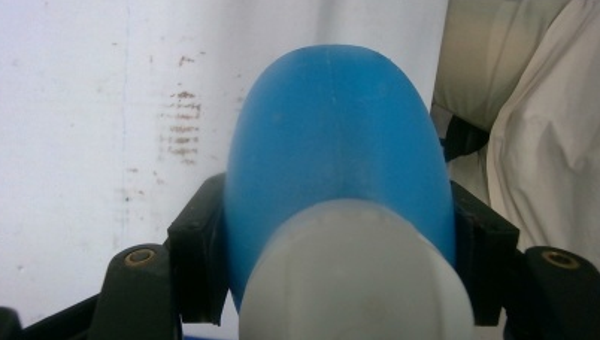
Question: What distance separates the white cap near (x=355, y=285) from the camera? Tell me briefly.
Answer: The white cap near (x=355, y=285) sits 5.5 centimetres from the camera.

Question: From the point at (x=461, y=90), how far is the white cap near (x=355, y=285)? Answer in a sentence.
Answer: Measured point to point, the point at (x=461, y=90) and the white cap near (x=355, y=285) are 46.7 centimetres apart.

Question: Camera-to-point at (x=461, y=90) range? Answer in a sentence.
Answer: The z-distance from the camera to the point at (x=461, y=90) is 44.9 centimetres.

